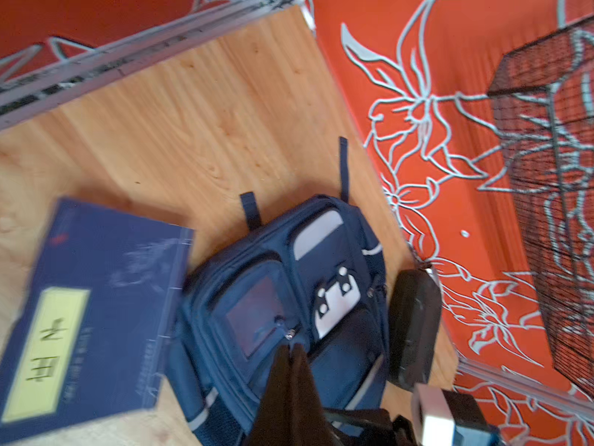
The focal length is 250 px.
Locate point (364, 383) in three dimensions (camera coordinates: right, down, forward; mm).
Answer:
(121, 269, 465)

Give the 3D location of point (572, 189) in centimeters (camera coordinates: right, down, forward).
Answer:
(46.8, -5.3, 44.0)

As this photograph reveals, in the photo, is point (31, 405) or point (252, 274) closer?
point (31, 405)

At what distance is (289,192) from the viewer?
0.450 meters

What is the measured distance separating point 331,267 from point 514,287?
52.7 cm

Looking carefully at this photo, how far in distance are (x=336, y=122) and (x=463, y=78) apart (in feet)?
0.750

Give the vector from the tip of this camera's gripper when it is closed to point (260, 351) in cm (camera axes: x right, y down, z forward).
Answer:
(-4.8, 12.1, 26.1)

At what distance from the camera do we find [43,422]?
0.693ft

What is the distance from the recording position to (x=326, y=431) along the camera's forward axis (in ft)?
0.203

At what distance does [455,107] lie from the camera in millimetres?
466

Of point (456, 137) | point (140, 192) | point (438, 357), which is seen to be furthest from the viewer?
point (438, 357)

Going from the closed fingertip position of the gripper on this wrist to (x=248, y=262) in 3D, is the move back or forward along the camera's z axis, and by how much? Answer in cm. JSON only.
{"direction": "forward", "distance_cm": 23.9}

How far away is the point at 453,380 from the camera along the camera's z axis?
0.873 metres

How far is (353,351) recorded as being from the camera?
1.492 feet

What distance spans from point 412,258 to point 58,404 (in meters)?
0.741

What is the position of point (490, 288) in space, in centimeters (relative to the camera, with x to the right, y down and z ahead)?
(50.8, 15.9, 68.3)

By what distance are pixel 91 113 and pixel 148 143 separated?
61mm

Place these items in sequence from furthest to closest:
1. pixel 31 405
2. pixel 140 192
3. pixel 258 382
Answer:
pixel 258 382 → pixel 140 192 → pixel 31 405

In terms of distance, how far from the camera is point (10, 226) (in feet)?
0.755

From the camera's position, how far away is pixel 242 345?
0.335 m

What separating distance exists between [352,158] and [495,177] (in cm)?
27.9

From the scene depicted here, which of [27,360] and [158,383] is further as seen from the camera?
[158,383]

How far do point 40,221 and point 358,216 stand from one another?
0.436m

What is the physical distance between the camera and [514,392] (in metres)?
0.841

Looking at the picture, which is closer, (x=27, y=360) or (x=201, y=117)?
(x=27, y=360)

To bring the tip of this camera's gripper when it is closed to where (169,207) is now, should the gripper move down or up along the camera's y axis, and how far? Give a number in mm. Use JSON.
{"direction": "up", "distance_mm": 67}

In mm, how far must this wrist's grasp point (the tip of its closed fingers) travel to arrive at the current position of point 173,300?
241
